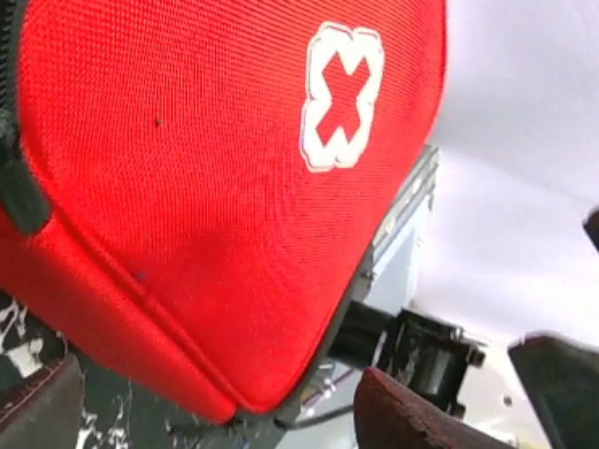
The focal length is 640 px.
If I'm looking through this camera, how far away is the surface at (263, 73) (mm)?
Estimated at 206 mm.

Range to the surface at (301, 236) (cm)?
The depth is 26.1 cm.

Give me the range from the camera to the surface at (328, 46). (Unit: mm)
Around 233 mm.

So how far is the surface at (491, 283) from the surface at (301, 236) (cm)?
Roughly 66.6 cm in a straight line.

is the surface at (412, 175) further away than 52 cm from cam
Yes.

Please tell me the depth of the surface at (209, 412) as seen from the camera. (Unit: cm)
About 26.2 cm.

